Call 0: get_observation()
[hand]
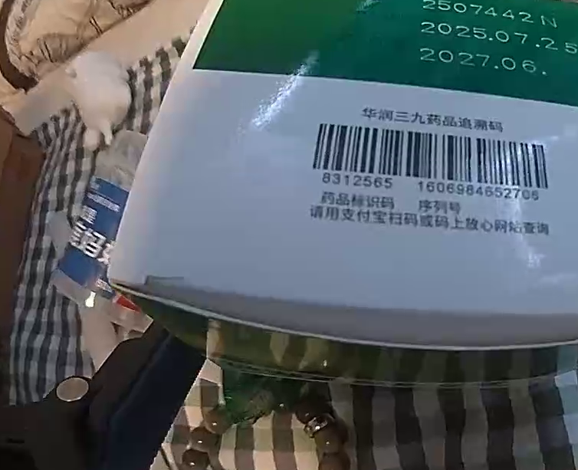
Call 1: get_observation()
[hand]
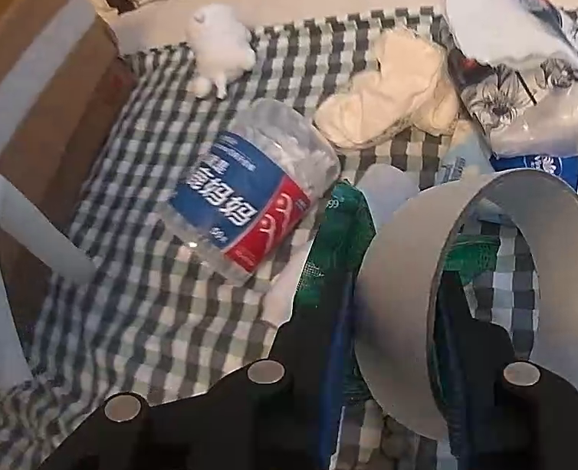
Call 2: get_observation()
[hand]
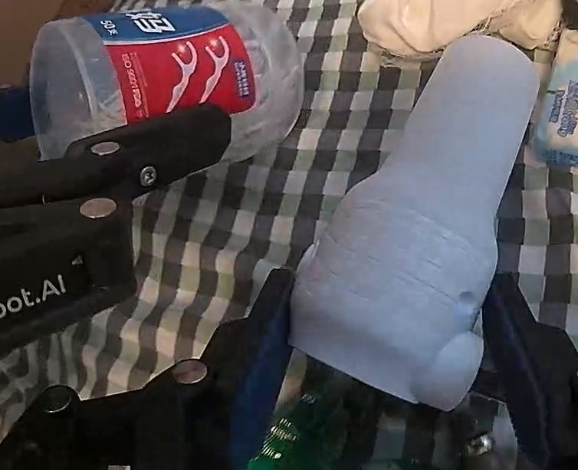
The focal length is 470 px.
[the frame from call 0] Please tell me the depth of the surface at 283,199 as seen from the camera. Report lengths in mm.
approximately 71 mm

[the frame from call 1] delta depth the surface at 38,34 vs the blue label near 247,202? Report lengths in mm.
approximately 71 mm

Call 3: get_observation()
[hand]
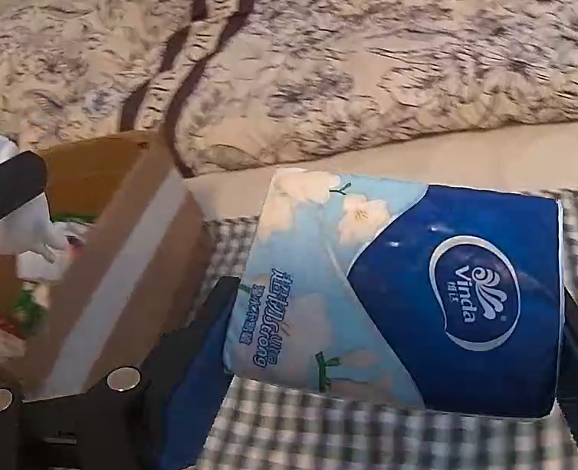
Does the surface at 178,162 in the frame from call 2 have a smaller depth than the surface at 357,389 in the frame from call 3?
no

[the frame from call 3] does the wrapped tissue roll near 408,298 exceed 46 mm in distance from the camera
yes

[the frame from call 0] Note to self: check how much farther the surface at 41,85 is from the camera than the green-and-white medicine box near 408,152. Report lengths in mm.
approximately 422 mm

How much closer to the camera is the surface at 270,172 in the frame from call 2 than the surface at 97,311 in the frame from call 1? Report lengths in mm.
98 mm

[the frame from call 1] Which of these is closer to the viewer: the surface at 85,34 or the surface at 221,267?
the surface at 221,267

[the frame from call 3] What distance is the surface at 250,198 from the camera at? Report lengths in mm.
approximately 567 mm

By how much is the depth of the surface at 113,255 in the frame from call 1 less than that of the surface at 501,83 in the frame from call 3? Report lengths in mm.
134 mm

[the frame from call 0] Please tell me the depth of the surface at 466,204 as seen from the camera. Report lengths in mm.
approximately 67 mm

